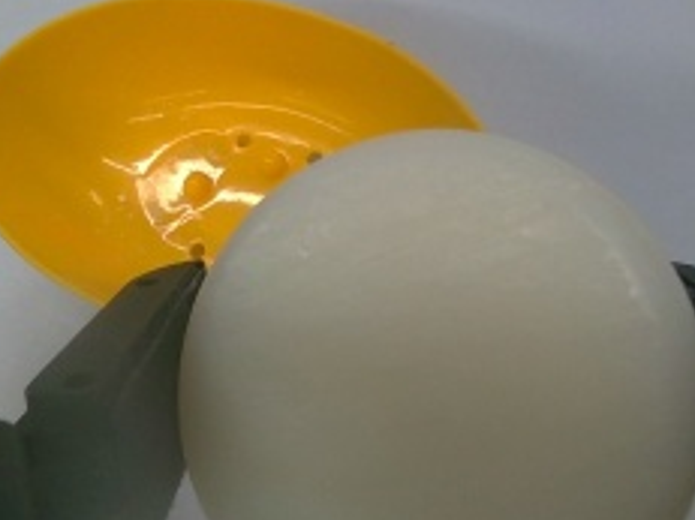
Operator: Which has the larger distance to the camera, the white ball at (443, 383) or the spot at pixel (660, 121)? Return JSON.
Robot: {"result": "spot at pixel (660, 121)"}
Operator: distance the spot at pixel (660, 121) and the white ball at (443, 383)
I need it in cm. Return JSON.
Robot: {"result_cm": 14.6}
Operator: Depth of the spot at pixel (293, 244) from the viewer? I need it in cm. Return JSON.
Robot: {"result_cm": 6.9}
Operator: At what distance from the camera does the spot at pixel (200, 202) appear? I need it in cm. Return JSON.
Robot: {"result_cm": 17.5}
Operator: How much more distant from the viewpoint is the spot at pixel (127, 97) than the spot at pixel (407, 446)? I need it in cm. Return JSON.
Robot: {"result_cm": 10.6}
